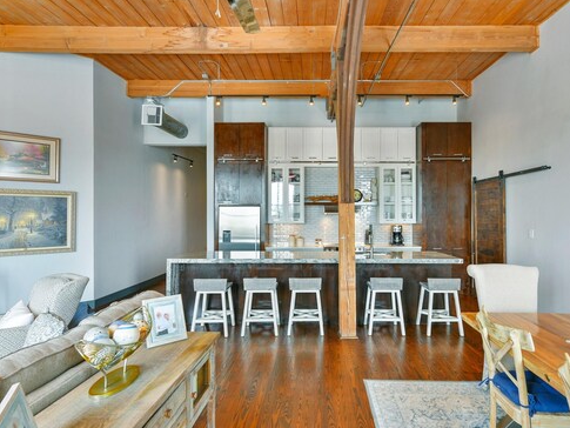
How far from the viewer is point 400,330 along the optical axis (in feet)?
13.5

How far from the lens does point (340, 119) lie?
388 cm

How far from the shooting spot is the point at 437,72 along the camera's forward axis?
5.58 m

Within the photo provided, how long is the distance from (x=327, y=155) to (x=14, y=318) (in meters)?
5.13

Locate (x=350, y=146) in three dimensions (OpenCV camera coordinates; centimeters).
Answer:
(78, -78, 395)

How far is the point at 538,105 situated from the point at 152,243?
695 centimetres

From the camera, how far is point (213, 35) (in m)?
4.38

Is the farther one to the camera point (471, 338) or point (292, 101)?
point (292, 101)

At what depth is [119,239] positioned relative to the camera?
6.01 meters

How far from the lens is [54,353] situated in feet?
4.70

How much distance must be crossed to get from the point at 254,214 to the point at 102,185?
2412mm

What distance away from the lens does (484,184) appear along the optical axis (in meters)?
5.39

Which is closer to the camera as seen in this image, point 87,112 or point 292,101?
point 87,112

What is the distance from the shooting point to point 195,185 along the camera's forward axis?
9597mm

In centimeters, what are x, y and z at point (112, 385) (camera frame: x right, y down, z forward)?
(-66, 66, 135)

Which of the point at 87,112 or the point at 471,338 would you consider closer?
the point at 471,338

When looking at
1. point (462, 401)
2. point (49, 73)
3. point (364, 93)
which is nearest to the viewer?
point (462, 401)

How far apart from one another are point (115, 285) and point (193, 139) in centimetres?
298

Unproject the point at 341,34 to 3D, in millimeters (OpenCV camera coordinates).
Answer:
(549, -1690, 3252)

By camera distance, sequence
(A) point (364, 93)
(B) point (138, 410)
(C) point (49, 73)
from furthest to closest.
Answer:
1. (A) point (364, 93)
2. (C) point (49, 73)
3. (B) point (138, 410)

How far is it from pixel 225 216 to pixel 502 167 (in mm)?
4670

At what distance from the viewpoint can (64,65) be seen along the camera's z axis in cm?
518

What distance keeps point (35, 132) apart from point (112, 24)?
72.1 inches
